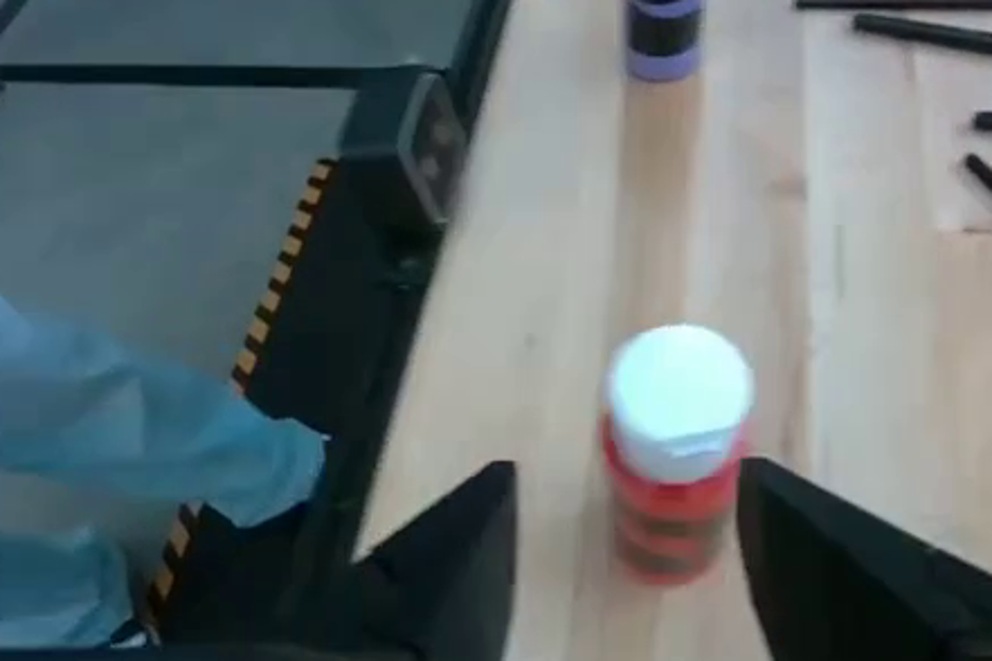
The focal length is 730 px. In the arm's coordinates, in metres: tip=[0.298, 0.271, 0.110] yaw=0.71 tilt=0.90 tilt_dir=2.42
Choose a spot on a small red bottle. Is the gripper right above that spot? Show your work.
Small red bottle: pixel (673, 459)
Where the gripper would land: (680, 644)
Gap right in the image ≈ 0.004 m
Gap up in the image ≈ 0.018 m
Image right, in the arm's axes = (cos(yaw), sin(yaw)) = (cos(0.71), sin(0.71)) = (0.758, 0.652)
Image up, in the arm's axes = (-sin(yaw), cos(yaw)) = (-0.652, 0.758)
Move = gap right × image right + gap up × image up = 0.004 × (0.758, 0.652) + 0.018 × (-0.652, 0.758) = (-0.009, 0.016) m
New position = tip + move = (0.298, 0.271) + (-0.009, 0.016) = (0.289, 0.287) m
Distance to move = √((-0.009)² + 0.016²) = 0.018 m
Lined up (within 0.02 m)? 0.018 < 0.02, so yes
